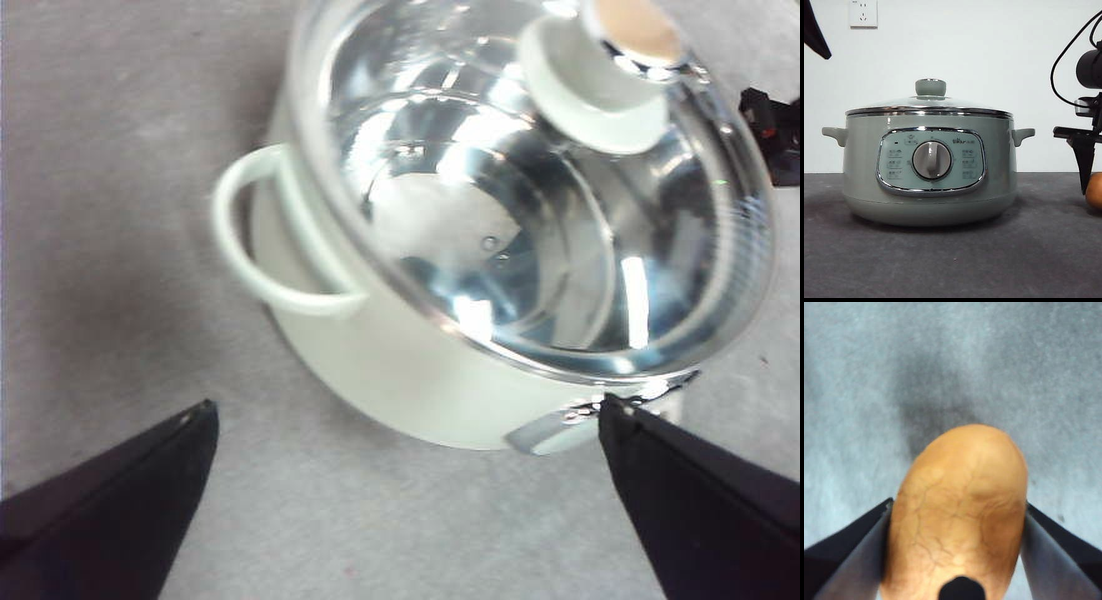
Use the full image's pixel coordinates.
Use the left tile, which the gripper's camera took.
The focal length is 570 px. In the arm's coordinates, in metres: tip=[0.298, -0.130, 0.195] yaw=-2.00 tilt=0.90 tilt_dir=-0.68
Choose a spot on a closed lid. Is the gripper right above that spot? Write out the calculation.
Closed lid: pixel (537, 188)
Where the gripper would land: (301, 522)
Offset right in the picture ≈ 0.131 m
Offset up in the picture ≈ 0.205 m
Picture right, in the arm's axes = (cos(yaw), sin(yaw)) = (cos(-2.00), sin(-2.00)) = (-0.416, -0.909)
Picture up, in the arm's axes = (-sin(yaw), cos(yaw)) = (0.909, -0.416)
Move = offset right × picture right + offset up × picture up = 0.131 × (-0.416, -0.909) + 0.205 × (0.909, -0.416) = (0.132, -0.204) m
Target = tip + move = (0.298, -0.130) + (0.132, -0.204) = (0.430, -0.334) m
Length of the move = √(0.132² + (-0.204)²) = 0.243 m
Lined up (within 0.02 m)? 0.243 ≥ 0.02, so no
